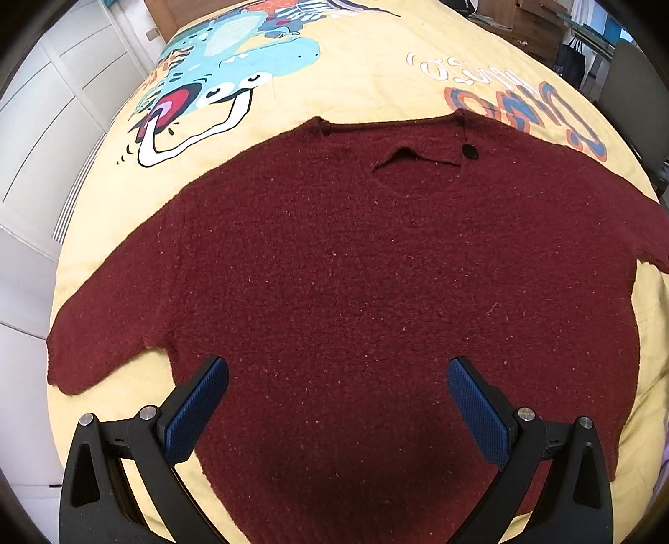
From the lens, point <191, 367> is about 7.2 inches away.
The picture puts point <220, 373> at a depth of 4.1 inches.
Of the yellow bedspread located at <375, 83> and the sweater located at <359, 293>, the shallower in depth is the sweater.
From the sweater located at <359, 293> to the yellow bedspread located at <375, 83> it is 13.5 inches.
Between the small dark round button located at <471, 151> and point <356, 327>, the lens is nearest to point <356, 327>.
